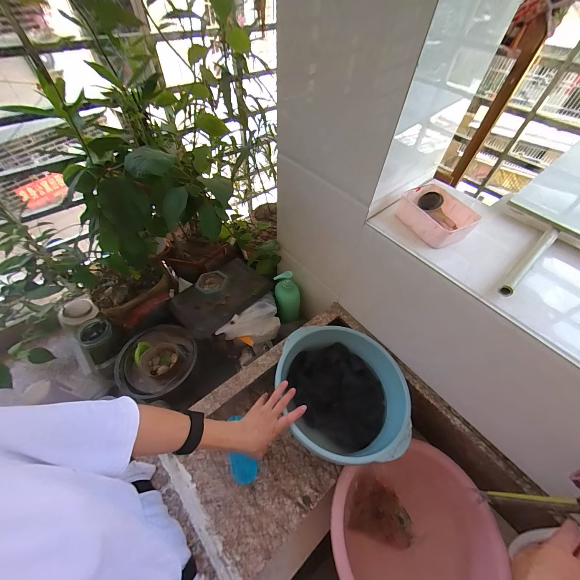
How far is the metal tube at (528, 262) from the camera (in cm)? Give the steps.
Edge pixels: (555, 228), (501, 296)
Real size ≈ 14.7 cm
Size in the image = √((555 - 501)² + (296 - 228)²) = 87 px
Focal length ≈ 260 px
Distance = focal length × real size / size in the image = 260 × 14.7 / 87 = 43.9 cm
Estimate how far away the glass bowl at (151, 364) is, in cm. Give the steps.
Edge pixels: (114, 362), (196, 362)
Real size ≈ 24.4 cm
Size in the image = 196 - 114 = 82 px
Distance = focal length × real size / size in the image = 260 × 24.4 / 82 = 77.4 cm
